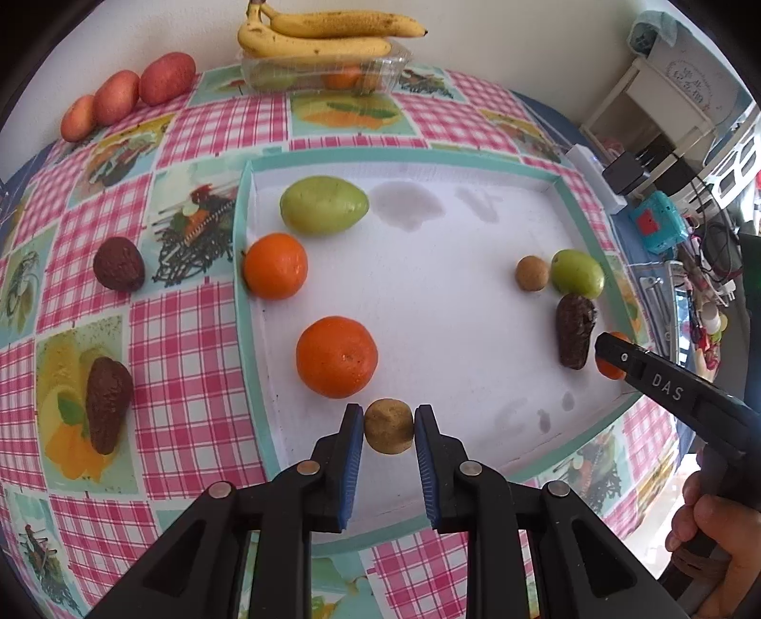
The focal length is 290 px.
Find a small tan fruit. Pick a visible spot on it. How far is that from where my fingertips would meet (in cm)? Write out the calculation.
Where the fingertips would meet: pixel (384, 411), depth ≈ 13.1 cm
Small tan fruit: pixel (389, 428), depth ≈ 11.3 cm
Ahead = object depth - fingertip depth = 11.3 - 13.1 = -1.8 cm
Right of the fingertips ≈ 0.2 cm
Down from the fingertips ≈ 0.2 cm
Straight-line distance = sqrt(ahead^2 + right^2 + down^2) = sqrt((-1.8)^2 + 0.2^2 + 0.2^2) = 1.8 cm
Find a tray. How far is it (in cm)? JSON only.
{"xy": [424, 272], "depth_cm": 18.3}
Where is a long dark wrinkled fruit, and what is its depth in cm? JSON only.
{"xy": [574, 314], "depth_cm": 17.5}
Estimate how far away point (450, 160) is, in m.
0.198
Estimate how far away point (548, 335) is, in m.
0.195
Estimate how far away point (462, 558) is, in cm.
13.5
